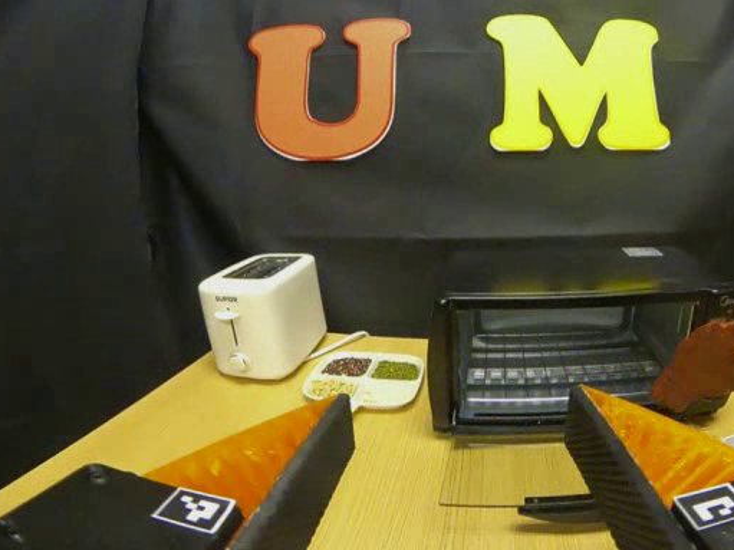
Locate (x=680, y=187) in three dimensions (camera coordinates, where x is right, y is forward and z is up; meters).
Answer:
(0.565, 0.677, 0.165)

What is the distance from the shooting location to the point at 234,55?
758 mm

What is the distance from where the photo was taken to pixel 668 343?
0.448m

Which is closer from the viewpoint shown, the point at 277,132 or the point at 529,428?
the point at 529,428

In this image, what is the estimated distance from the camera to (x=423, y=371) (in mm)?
630

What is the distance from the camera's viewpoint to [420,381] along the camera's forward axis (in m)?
0.604

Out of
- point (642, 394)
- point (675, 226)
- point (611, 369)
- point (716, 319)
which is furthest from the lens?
point (675, 226)

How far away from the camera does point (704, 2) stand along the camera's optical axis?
21.92 inches

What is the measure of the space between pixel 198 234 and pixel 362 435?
0.571 metres

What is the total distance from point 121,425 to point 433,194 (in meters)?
0.642

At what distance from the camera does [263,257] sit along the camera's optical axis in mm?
738

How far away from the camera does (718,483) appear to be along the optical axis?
6.9 centimetres

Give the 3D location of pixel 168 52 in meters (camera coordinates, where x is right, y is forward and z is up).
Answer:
(-0.411, 0.732, 0.454)

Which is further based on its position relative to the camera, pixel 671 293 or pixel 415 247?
pixel 415 247

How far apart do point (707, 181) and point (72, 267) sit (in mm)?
1144

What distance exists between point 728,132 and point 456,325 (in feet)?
2.278

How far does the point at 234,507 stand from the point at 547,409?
0.444 metres

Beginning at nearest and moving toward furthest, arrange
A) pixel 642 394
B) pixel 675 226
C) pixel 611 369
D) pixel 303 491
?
pixel 303 491 → pixel 642 394 → pixel 611 369 → pixel 675 226

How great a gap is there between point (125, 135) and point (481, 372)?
74.0cm

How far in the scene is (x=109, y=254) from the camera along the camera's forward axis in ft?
2.424

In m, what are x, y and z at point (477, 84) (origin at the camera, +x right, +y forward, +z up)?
(0.186, 0.723, 0.380)

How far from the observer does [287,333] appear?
0.629 meters

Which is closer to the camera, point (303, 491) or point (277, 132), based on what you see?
point (303, 491)
